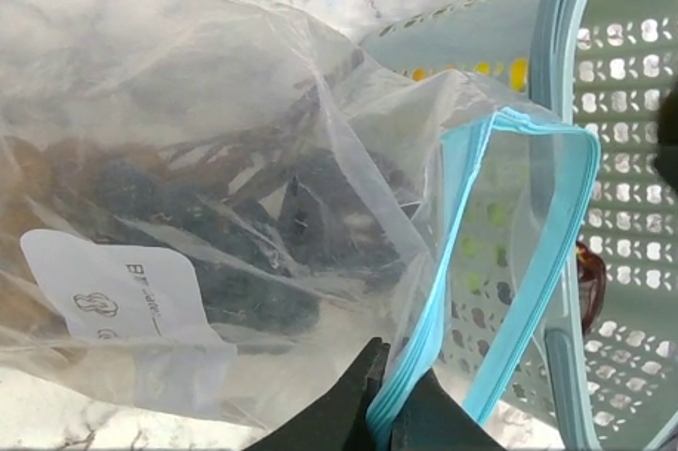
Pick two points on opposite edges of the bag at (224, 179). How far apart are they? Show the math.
True size ≈ 22.2 cm
Opposite edges: (149, 407), (281, 7)
Size in the image = √((281 - 149)² + (407 - 7)²) = 421 px
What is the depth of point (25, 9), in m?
0.249
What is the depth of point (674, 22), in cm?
35.3
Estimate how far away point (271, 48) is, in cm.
29.8
